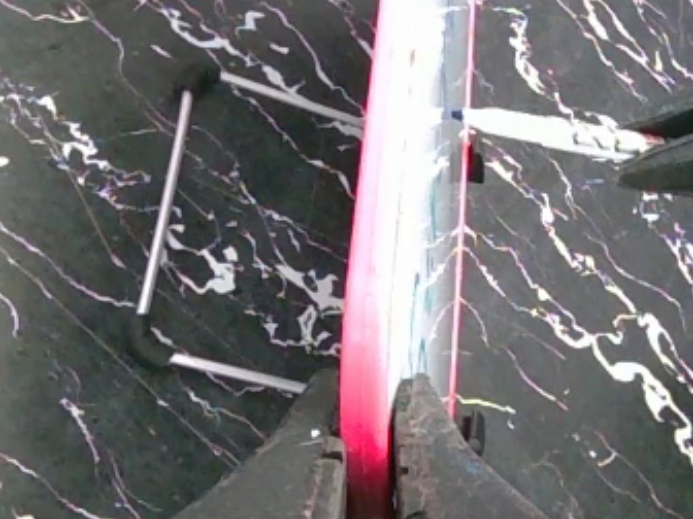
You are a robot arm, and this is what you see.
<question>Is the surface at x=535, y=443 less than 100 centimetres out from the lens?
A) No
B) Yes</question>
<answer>B)</answer>
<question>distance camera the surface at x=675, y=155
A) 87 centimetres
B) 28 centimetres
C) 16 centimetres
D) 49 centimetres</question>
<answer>B)</answer>
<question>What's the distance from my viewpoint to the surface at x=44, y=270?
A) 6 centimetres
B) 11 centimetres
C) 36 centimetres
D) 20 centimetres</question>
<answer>C)</answer>
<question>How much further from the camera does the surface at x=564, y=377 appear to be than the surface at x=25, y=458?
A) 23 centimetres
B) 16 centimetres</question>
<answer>B)</answer>
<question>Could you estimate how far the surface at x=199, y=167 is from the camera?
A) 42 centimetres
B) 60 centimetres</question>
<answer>A)</answer>
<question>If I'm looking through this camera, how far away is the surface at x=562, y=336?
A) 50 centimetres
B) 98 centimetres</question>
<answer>A)</answer>
